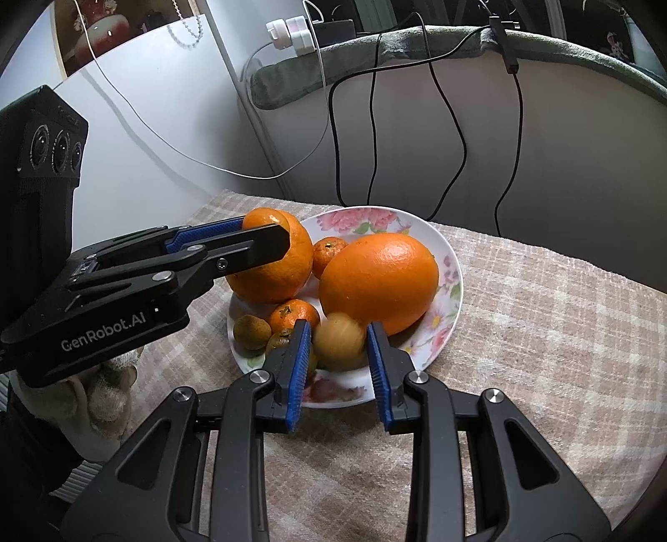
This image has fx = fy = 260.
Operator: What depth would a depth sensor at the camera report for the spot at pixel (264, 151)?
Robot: 53.2 centimetres
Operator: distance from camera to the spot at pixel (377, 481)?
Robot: 10.9 centimetres
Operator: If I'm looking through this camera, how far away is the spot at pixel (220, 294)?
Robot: 26.1 centimetres
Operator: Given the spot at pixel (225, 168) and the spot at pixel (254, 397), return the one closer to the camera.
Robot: the spot at pixel (254, 397)
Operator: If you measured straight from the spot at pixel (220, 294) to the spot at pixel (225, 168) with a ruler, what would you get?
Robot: 33.0 centimetres
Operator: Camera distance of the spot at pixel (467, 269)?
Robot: 19.6 centimetres
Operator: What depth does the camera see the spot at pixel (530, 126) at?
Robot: 20.3 centimetres
